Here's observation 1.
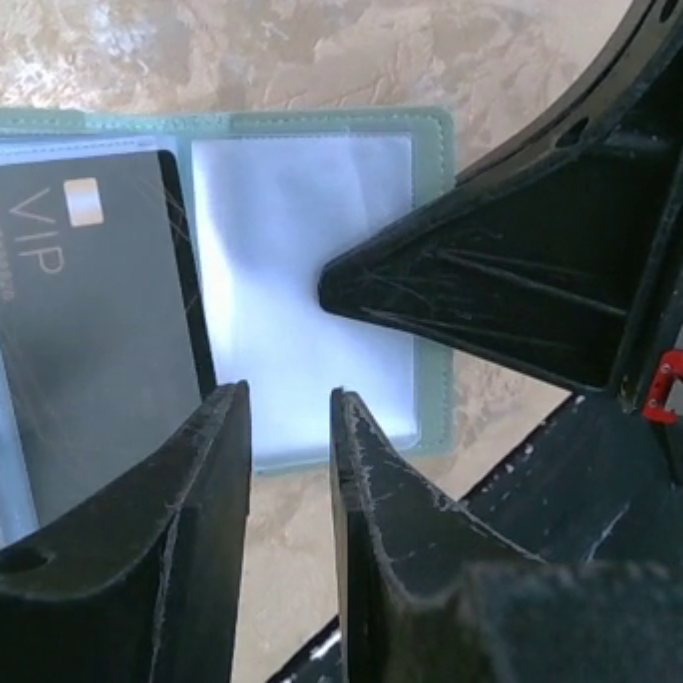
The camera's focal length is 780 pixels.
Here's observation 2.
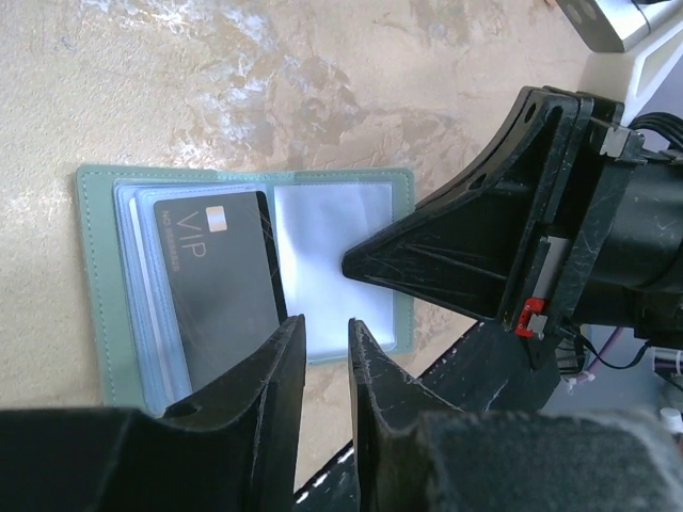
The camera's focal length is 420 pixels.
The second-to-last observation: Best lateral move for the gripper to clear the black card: right.
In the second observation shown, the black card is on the left.
